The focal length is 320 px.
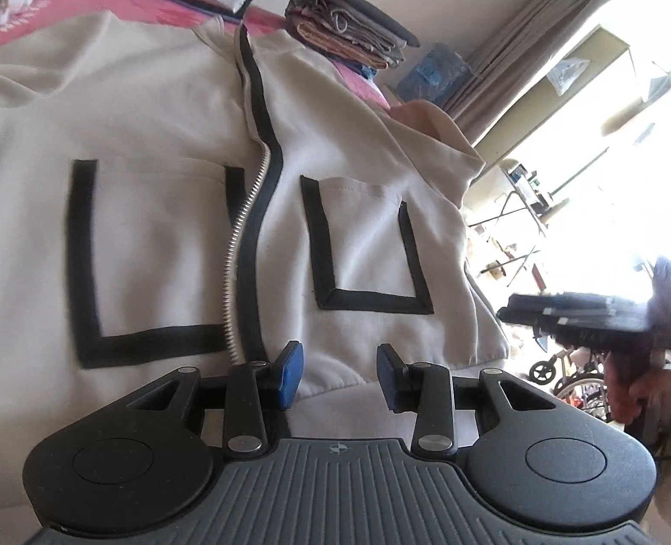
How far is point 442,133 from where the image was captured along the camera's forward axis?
1.335 ft

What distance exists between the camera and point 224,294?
16.0 cm

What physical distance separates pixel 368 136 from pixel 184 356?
0.928 ft

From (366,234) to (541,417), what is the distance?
20.1cm

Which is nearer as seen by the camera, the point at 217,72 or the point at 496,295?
the point at 217,72

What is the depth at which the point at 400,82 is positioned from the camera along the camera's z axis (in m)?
1.41

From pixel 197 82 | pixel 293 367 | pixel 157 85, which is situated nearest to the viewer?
pixel 293 367

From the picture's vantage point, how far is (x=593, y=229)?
2136 mm

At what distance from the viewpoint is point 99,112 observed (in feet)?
0.50

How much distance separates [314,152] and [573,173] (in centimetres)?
226.9

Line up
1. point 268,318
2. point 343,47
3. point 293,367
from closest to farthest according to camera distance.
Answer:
point 293,367, point 268,318, point 343,47

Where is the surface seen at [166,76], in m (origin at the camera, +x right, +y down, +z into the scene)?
(-0.148, -0.171, 0.215)

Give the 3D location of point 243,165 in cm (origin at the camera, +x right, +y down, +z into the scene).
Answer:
(-6.6, -7.7, 21.7)

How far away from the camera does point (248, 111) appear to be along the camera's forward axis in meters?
0.25

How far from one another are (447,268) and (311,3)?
54.0 centimetres

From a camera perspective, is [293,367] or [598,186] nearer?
[293,367]

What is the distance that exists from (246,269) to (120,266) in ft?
0.23

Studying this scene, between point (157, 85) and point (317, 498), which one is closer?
point (317, 498)

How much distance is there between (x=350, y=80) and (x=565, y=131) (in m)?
1.65

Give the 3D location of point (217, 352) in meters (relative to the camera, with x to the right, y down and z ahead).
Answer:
(-0.056, 0.038, 0.144)

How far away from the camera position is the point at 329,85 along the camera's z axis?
1.059 ft

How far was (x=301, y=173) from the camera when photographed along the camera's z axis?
9.52 inches

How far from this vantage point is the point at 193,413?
0.08 metres
